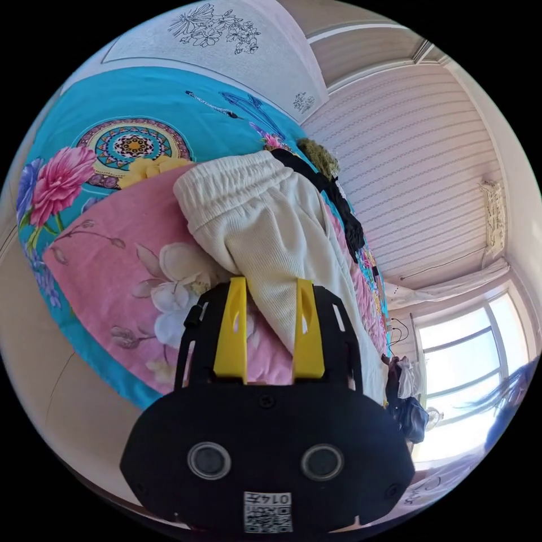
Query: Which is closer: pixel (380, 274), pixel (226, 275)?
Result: Pixel (226, 275), it seems.
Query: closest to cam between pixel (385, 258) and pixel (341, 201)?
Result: Pixel (341, 201).
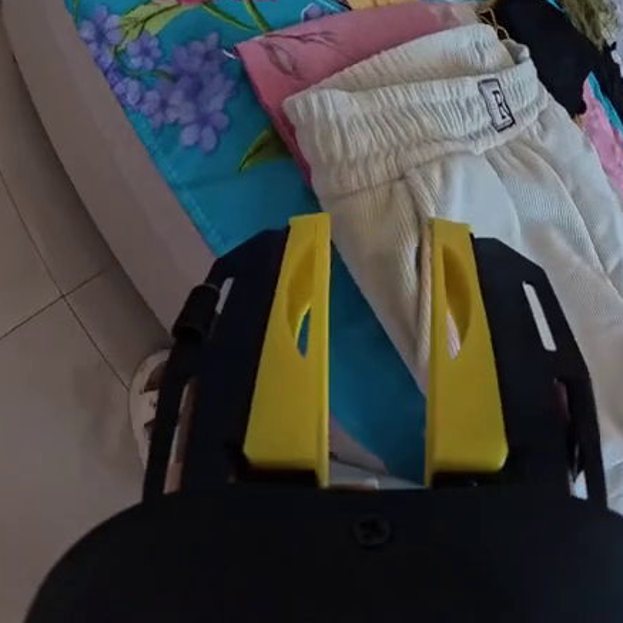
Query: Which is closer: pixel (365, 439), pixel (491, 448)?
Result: Pixel (491, 448), it seems.
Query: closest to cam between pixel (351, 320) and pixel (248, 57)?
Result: Pixel (248, 57).
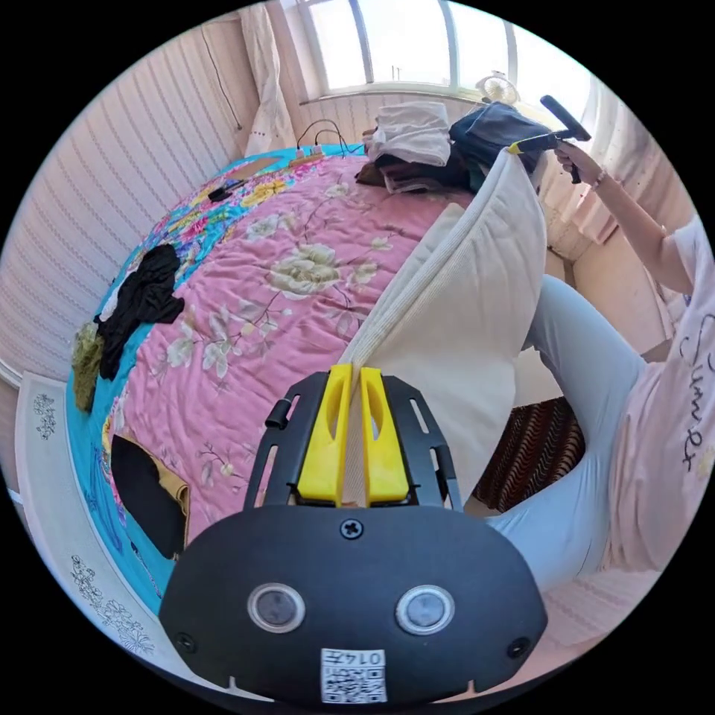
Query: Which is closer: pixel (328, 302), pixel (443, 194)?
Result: Pixel (328, 302), it seems.
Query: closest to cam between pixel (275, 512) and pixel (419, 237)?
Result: Pixel (275, 512).
